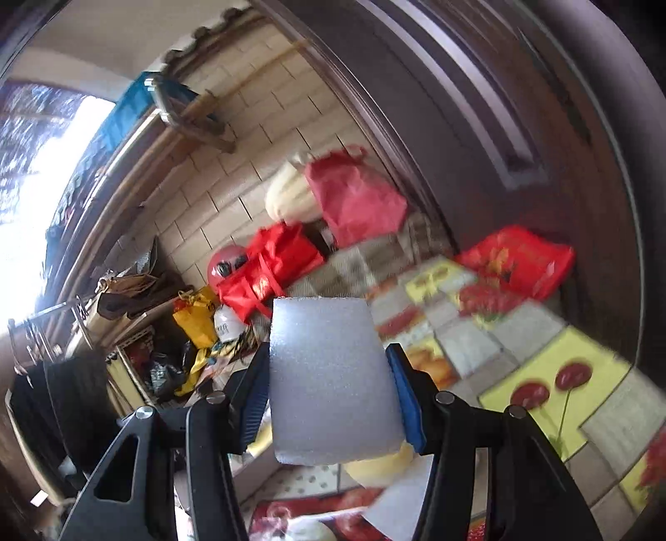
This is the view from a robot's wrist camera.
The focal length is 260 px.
Depth of the spot at pixel [516, 236] from the viewer? Reply in plain English.
Roughly 527 mm from the viewpoint.
how far is it the spot at pixel [184, 283] to the spot at pixel [221, 229]
Reply in plain English.
Estimated: 362 mm.
Please compare the spot at pixel [184, 283] and the spot at pixel [466, 253] and say which is nearer to the camera. Reply in plain English.
The spot at pixel [466, 253] is the nearer one.
